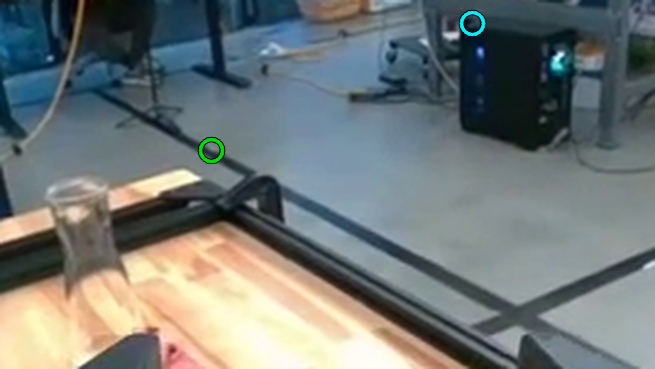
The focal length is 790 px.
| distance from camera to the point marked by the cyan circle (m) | 3.55 |
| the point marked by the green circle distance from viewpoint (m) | 3.66 |
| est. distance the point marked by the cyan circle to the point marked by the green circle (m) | 1.29 |
